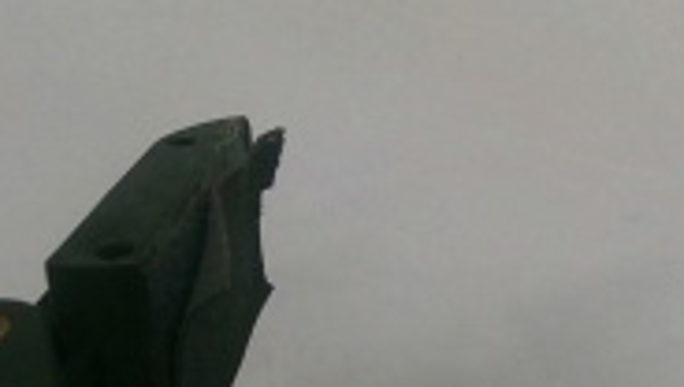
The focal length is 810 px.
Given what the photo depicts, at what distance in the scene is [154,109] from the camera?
0.621 feet

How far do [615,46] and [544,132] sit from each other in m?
0.04

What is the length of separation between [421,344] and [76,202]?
0.08 meters

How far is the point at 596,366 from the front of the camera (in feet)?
0.48

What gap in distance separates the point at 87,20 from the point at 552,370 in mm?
141

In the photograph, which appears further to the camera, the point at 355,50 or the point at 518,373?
the point at 355,50

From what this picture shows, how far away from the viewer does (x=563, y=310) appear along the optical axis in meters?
0.15

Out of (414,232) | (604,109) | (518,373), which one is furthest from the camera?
(604,109)

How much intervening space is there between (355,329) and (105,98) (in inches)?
3.25

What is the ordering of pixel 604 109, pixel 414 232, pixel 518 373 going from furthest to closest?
pixel 604 109
pixel 414 232
pixel 518 373

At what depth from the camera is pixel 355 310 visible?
0.15 m

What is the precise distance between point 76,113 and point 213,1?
5.0cm

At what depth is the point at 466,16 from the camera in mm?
215

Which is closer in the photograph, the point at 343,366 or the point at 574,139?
the point at 343,366

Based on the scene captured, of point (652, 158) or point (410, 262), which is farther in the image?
point (652, 158)

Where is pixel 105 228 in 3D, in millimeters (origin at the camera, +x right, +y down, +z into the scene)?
(-23, 4, 83)

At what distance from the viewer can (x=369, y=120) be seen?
0.19m

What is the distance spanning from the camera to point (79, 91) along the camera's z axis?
7.57 inches

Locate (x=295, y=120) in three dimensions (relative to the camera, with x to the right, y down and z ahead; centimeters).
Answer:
(-1.0, -1.6, 18.8)

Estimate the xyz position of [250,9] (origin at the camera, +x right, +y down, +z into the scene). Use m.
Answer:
(-0.022, -0.047, 0.214)

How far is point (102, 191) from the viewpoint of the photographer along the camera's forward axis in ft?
0.57

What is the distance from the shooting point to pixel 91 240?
8.2 cm

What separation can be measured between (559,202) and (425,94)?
43mm
